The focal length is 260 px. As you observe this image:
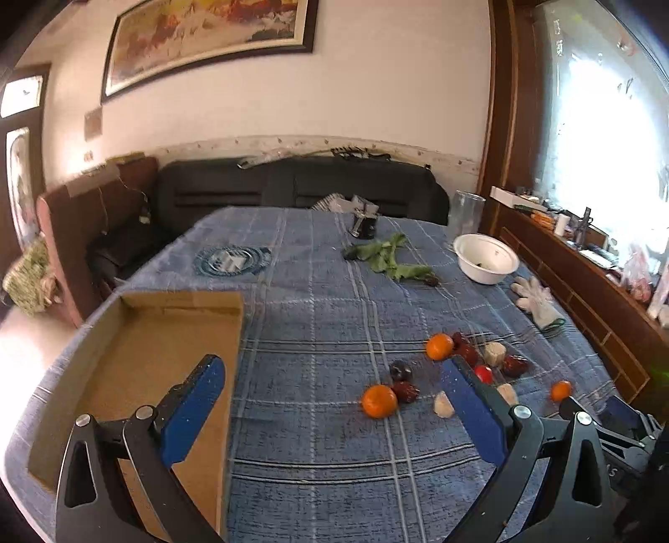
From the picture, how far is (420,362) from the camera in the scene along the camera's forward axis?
0.292 meters

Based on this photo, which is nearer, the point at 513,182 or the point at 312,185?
the point at 513,182

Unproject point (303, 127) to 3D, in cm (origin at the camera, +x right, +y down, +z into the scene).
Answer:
(-18.6, -95.4, 138.0)

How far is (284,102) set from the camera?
1297mm

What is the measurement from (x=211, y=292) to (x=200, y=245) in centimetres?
24.2

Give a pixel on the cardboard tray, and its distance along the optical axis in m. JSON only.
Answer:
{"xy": [138, 355], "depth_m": 0.239}

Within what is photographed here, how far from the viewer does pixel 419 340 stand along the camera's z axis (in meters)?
0.325

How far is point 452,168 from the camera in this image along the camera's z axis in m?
1.439

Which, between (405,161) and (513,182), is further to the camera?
(405,161)

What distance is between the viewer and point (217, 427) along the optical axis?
0.638 feet

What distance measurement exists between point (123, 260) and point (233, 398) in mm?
1288

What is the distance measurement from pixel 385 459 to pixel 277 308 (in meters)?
0.238

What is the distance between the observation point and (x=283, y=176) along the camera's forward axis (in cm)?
131.3

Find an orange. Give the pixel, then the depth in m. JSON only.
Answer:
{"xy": [379, 401], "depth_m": 0.218}

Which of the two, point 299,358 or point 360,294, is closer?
point 299,358

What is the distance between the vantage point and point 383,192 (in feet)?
4.419

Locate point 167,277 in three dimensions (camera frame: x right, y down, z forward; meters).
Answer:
(-0.290, -0.007, 0.385)

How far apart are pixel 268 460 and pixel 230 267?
1.145ft

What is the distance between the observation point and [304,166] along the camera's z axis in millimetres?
1322
